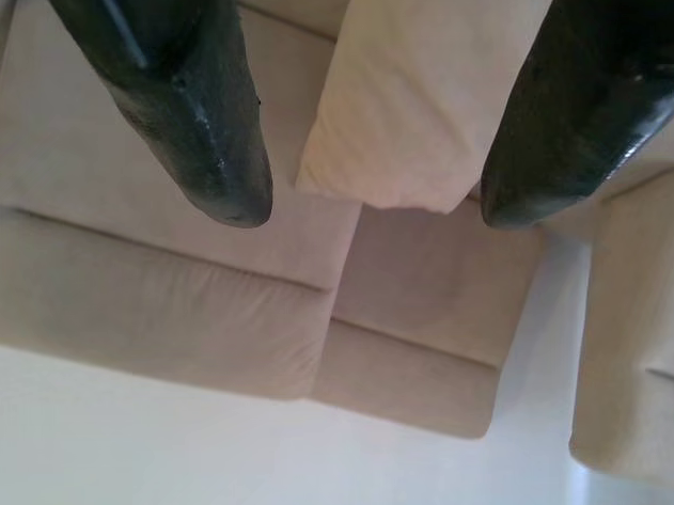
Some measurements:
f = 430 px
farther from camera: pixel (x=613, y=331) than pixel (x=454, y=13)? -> Yes
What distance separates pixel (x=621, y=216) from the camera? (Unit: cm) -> Somewhere near 90.8 cm.
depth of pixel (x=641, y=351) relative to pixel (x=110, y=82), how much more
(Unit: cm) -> Roughly 77.1 cm farther from the camera.
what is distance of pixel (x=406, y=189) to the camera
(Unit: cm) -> Roughly 62.3 cm.
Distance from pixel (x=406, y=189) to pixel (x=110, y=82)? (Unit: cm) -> Close to 58.1 cm.
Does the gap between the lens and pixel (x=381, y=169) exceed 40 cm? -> Yes
